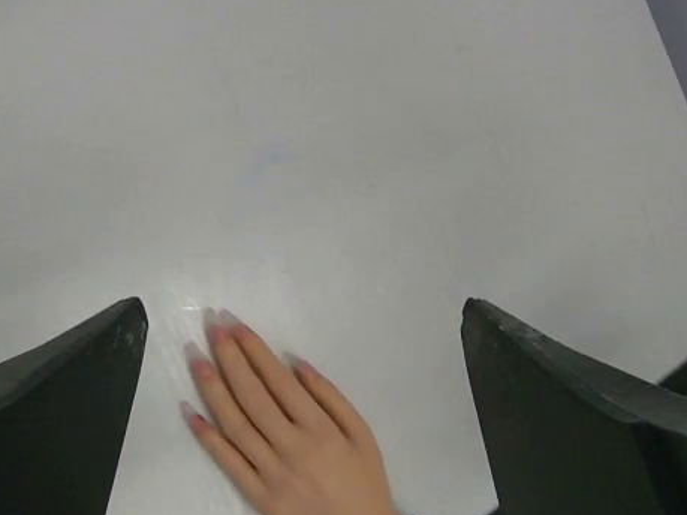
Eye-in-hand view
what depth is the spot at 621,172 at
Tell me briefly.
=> Looks like 57.6 cm.
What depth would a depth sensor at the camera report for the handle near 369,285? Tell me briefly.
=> I can't answer that: there isn't a handle in the photo.
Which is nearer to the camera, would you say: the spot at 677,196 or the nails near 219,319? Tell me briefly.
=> The nails near 219,319 is closer.
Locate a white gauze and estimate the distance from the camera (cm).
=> I can't see the white gauze here.
